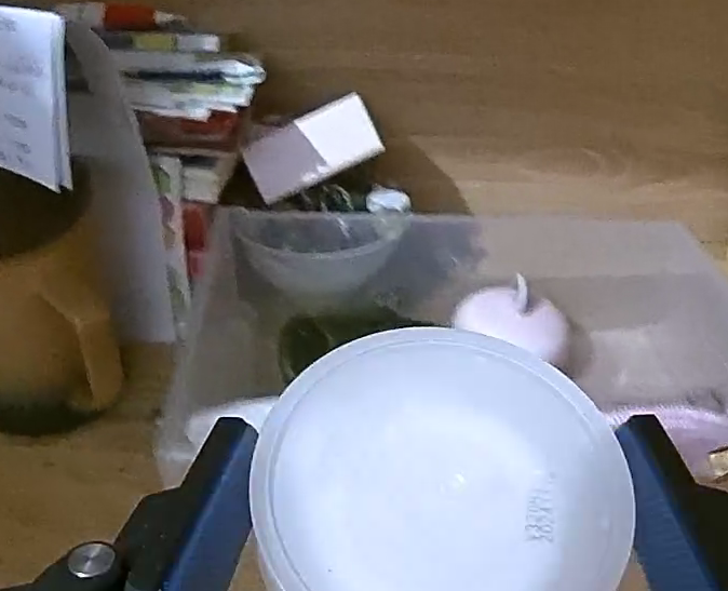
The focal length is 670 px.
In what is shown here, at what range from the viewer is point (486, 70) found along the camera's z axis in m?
0.40

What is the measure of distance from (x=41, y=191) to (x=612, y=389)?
305 millimetres

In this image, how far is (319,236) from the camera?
1.121 feet

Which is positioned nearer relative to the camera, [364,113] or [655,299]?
[364,113]

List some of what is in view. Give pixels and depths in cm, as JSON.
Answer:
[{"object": "brown mug", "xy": [17, 307], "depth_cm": 24.9}, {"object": "round white plastic tub", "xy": [449, 507], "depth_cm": 9.4}]

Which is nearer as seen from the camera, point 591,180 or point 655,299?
point 655,299

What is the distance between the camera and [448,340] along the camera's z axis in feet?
0.36

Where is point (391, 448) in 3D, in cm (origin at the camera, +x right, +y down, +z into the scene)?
(0.4, 2.3, 9.9)

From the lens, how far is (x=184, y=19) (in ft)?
1.14

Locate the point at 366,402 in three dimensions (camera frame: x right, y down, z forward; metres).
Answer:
(0.000, 0.017, 0.103)

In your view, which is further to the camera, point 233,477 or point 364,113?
point 364,113

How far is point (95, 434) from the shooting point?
0.30 metres

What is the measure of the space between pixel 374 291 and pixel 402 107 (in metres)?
0.13

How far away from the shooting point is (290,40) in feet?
1.26

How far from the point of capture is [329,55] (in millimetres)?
391

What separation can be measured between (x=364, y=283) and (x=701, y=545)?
11.53 inches

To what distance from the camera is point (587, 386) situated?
1.139ft

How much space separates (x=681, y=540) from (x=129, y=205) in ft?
0.98
